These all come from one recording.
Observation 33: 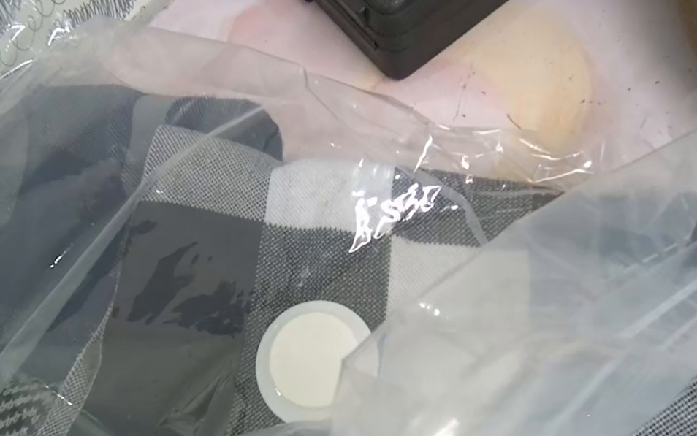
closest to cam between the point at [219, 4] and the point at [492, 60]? the point at [492, 60]
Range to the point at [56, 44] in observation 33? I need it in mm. 422 mm
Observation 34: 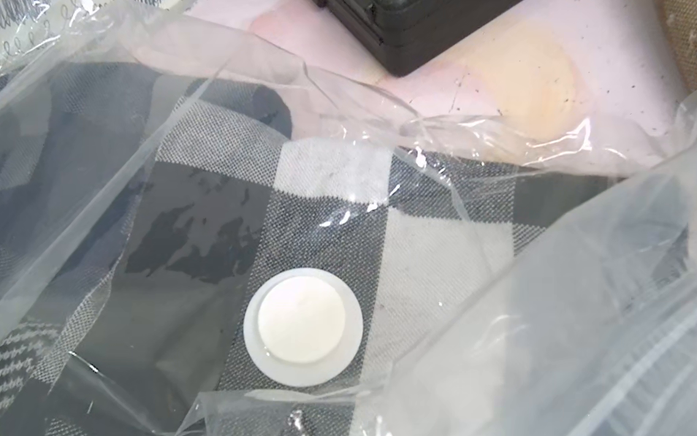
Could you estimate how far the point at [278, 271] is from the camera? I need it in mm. 278 mm
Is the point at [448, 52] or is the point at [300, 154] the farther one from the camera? the point at [448, 52]
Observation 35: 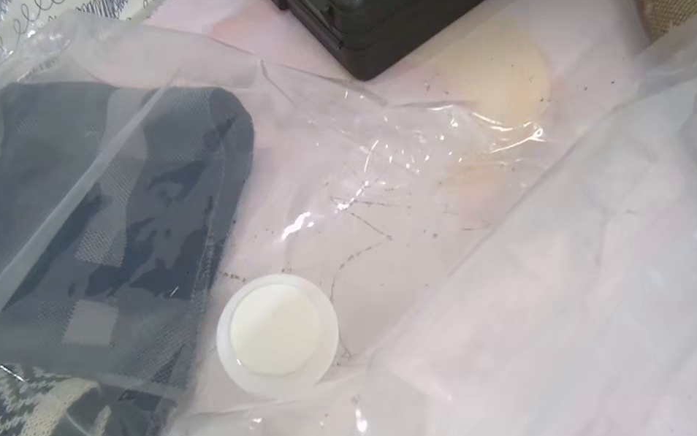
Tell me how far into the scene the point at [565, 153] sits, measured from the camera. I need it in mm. 300 mm
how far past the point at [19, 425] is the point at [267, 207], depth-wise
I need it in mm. 97 mm
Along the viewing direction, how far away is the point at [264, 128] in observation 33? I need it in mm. 306 mm
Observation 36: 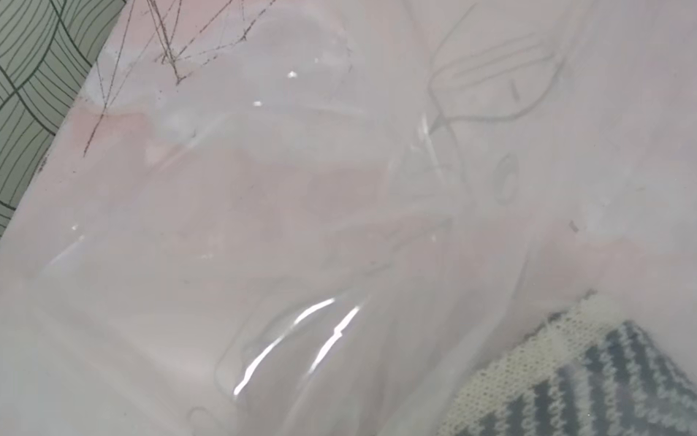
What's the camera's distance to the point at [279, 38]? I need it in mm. 305 mm
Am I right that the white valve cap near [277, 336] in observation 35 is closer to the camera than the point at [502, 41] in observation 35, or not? yes
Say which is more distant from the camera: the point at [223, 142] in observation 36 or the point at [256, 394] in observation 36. the point at [223, 142] in observation 36
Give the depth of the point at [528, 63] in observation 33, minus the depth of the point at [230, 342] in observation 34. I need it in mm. 77 mm
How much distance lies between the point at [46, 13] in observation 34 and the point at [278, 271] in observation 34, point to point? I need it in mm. 324 mm
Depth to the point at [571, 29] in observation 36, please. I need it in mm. 280 mm
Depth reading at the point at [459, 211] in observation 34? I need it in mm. 297 mm
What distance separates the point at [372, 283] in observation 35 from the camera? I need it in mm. 282 mm
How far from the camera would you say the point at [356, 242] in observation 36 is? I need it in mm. 244 mm
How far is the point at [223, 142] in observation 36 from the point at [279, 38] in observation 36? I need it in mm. 70 mm
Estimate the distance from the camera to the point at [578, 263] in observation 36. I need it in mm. 226 mm
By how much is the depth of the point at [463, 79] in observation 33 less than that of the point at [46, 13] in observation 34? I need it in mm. 91 mm
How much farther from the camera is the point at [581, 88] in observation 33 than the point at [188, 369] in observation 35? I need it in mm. 52 mm
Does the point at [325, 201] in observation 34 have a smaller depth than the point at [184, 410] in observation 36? no
